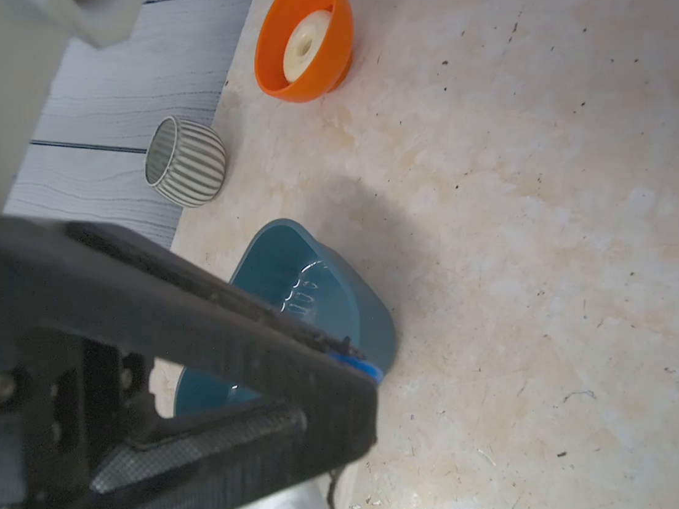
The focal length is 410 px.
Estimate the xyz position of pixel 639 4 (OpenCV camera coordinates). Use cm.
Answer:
(17.3, -13.3, 26.6)

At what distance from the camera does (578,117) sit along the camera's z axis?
0.896ft

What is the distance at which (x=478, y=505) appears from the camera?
258mm

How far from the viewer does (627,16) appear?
0.881 feet

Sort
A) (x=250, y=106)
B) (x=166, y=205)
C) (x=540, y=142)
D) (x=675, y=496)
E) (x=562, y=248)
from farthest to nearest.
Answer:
(x=166, y=205) > (x=250, y=106) > (x=540, y=142) > (x=562, y=248) > (x=675, y=496)

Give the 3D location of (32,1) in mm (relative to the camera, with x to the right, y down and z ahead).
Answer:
(-50, -38, 69)

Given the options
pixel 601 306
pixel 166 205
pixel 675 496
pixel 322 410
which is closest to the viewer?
pixel 322 410

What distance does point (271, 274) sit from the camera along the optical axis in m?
0.39

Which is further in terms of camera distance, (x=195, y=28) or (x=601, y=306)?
(x=195, y=28)

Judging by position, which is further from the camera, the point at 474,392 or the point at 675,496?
the point at 474,392

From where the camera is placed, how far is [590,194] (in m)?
0.26

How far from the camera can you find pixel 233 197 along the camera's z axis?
1.691 ft

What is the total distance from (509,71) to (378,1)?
16.2 centimetres

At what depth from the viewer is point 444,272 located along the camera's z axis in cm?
30.9

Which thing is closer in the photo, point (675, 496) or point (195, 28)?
point (675, 496)

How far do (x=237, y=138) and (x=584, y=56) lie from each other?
0.38 metres

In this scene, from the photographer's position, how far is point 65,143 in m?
0.50

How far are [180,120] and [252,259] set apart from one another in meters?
0.22

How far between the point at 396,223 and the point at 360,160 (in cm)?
7.3

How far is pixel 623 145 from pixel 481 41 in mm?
130

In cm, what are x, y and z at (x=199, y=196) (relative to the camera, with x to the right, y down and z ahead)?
(-17.4, -6.5, 51.4)

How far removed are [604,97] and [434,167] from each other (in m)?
0.11

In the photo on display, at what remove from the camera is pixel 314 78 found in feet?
1.25
